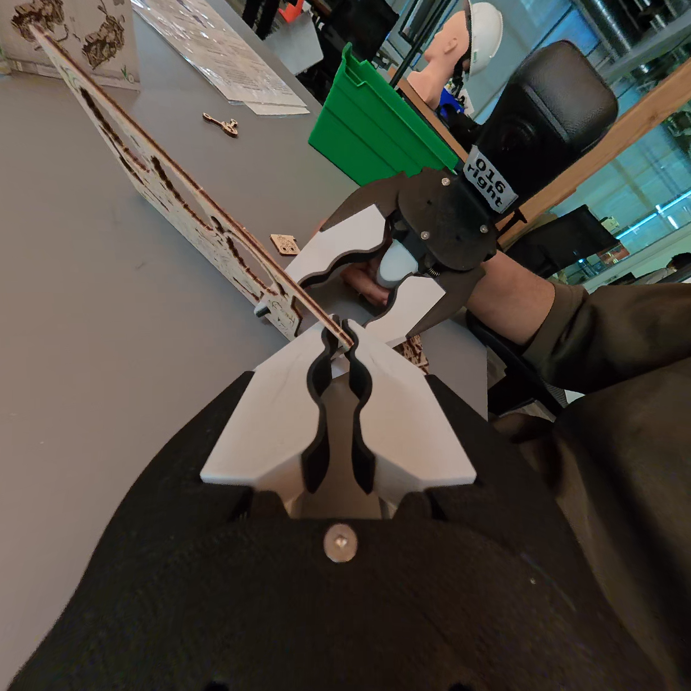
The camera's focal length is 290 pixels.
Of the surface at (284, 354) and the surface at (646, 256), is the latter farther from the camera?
Yes.
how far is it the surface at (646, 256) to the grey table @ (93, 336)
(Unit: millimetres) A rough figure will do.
About 4380 mm.
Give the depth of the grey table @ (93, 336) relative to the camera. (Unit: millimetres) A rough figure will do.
About 132 mm.
